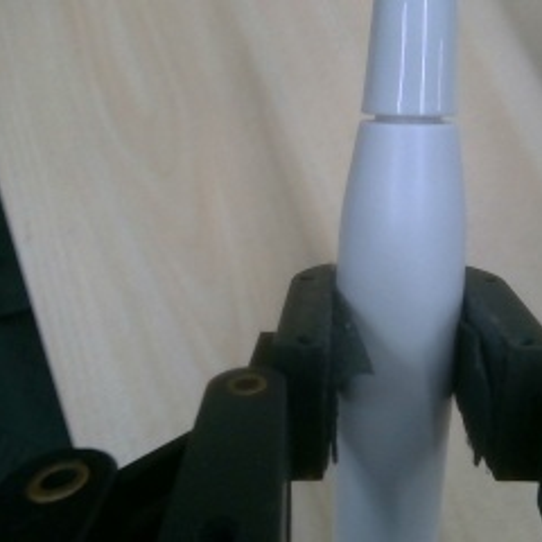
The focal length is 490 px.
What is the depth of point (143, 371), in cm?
17.6
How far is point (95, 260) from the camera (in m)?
0.184
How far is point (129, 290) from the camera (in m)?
0.181
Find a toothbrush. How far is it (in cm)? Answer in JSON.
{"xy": [403, 213], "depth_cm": 8.0}
